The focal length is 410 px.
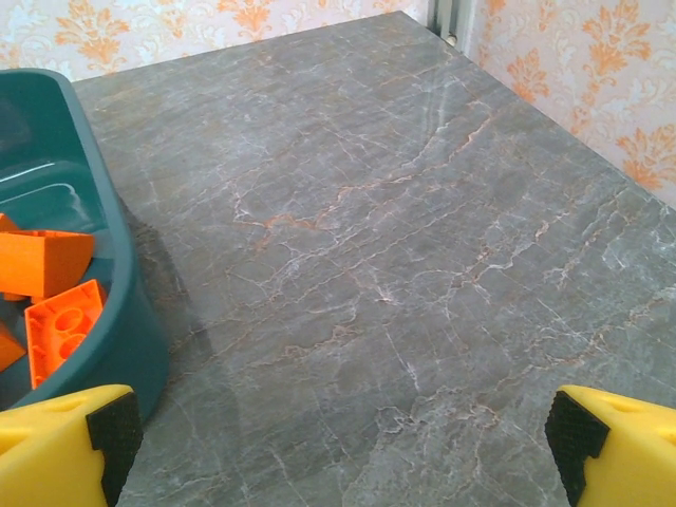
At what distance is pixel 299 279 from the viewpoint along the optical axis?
209mm

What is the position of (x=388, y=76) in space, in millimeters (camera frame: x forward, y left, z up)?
(344, -38, 145)

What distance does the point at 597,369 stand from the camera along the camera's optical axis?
16.8 cm

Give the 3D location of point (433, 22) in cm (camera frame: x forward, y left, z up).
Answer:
(44.5, -9.9, 24.7)

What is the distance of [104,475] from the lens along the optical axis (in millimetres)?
80

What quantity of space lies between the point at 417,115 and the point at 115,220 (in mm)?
224

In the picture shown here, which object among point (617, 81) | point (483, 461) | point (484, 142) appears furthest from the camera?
point (617, 81)

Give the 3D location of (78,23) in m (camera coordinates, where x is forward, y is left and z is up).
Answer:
(0.354, 0.228, 0.196)

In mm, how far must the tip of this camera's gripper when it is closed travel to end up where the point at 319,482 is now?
73

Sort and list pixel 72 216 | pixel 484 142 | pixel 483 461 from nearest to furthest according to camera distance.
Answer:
pixel 483 461 < pixel 72 216 < pixel 484 142

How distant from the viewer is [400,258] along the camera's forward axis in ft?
0.70

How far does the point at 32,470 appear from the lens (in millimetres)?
62

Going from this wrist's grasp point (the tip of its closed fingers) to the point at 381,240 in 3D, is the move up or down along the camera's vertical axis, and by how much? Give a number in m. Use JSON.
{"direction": "up", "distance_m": 0.040}

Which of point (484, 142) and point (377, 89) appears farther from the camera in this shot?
point (377, 89)

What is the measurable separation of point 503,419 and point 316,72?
308 mm

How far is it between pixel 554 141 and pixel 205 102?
0.26m

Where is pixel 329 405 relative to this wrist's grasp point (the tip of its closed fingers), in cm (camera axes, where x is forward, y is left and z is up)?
(7.2, 0.6, -2.7)

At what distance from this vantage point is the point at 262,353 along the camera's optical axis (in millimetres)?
183

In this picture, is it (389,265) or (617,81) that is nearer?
(389,265)

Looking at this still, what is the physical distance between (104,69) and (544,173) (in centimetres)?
39.0

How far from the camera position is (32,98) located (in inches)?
9.85

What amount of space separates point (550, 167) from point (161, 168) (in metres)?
0.25

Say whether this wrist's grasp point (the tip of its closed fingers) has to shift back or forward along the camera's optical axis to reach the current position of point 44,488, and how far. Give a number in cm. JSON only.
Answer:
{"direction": "back", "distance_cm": 2.8}

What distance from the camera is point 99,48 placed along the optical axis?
1.216 feet

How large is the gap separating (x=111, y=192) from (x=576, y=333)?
20.0 centimetres

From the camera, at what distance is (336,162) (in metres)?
0.27

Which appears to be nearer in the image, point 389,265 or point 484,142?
point 389,265
